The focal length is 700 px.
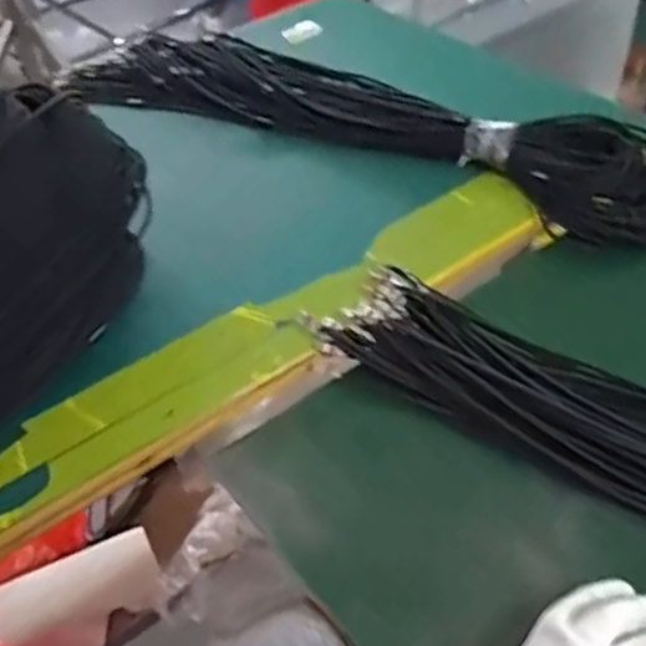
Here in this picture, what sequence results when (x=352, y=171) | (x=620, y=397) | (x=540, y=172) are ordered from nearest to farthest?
1. (x=620, y=397)
2. (x=540, y=172)
3. (x=352, y=171)

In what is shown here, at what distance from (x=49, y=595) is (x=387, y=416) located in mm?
472

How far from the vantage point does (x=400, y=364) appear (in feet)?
1.741

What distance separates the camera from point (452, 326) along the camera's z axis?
1.774 ft

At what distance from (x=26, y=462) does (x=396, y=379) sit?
0.905 ft

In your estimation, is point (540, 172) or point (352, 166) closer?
point (540, 172)

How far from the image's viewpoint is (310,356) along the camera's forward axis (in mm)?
555

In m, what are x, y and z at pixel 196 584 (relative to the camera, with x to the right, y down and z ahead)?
(-0.143, 0.296, 0.799)

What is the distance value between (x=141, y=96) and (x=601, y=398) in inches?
25.62

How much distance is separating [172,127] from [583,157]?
1.518 ft

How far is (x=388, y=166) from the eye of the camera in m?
0.726

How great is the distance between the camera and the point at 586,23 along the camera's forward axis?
2.421 metres

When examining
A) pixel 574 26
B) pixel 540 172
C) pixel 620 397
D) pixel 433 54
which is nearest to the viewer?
pixel 620 397

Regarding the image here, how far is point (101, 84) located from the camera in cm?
89.0

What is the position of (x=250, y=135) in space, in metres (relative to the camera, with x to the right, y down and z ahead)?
(-0.083, -0.215, 0.806)

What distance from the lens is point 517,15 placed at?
247.0 centimetres

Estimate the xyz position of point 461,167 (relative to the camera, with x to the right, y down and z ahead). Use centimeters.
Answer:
(13.7, -15.4, 69.5)

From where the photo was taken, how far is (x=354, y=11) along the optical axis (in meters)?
1.000

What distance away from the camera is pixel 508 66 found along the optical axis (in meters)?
0.967

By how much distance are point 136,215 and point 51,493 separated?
21.6cm

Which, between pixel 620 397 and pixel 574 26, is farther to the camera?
pixel 574 26

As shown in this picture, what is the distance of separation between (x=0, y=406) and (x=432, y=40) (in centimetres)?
77.0

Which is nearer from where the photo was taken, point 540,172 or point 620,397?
point 620,397
